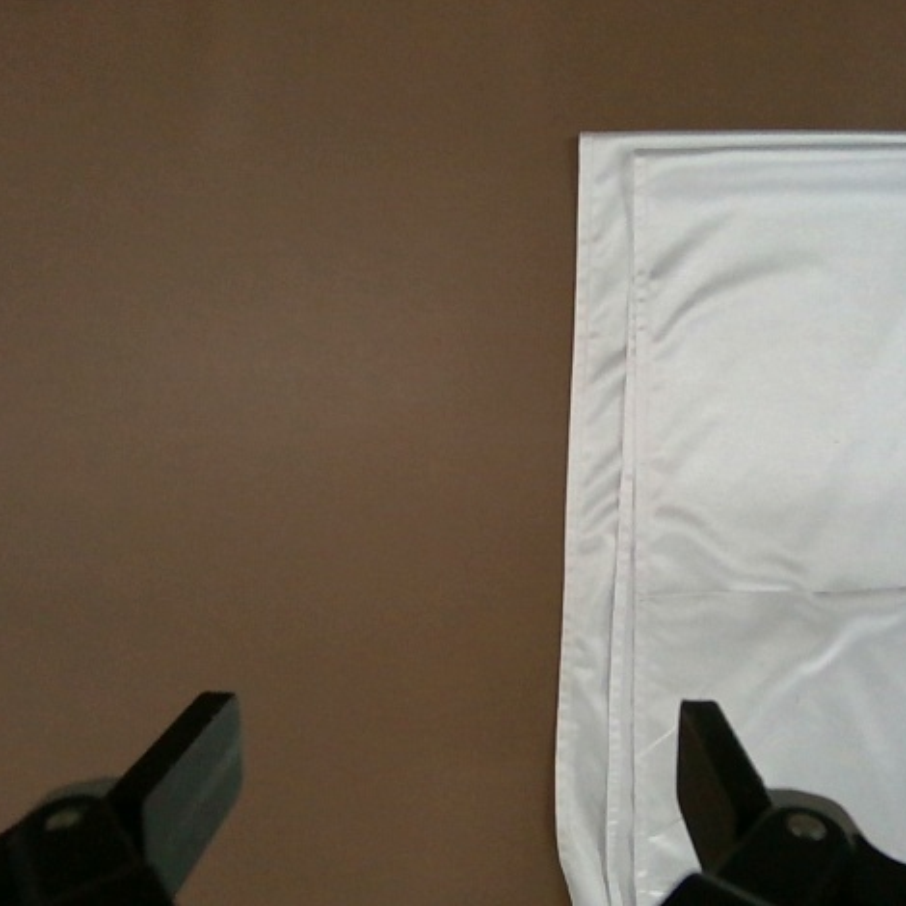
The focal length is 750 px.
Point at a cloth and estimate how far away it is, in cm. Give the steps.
Position in the image: (841, 502)
Opposite edges: (837, 135), (837, 799)
Apparent size = 799 - 135 = 664 px
Real size ~ 53.4 cm
Distance = focal length * real size / apparent size = 750 * 53.4 / 664 = 60.3 cm
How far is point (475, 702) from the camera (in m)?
0.62
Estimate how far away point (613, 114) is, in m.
0.60
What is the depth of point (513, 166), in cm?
60.2
